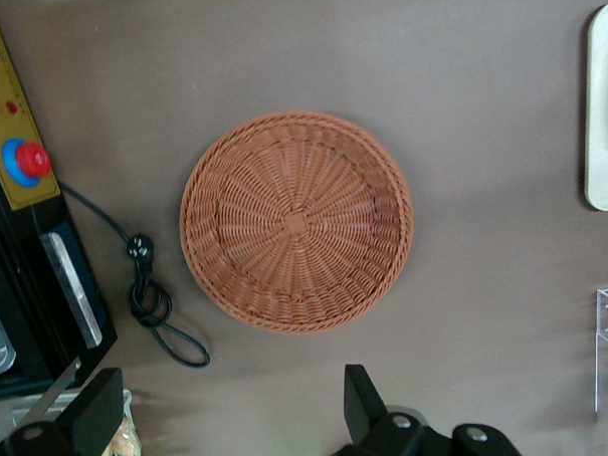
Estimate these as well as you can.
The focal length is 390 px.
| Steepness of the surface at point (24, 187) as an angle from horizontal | 89° |
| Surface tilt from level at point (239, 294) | 54° |
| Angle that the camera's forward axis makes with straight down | 16° |
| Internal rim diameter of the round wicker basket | 272 mm |
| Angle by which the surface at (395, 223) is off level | 49° |
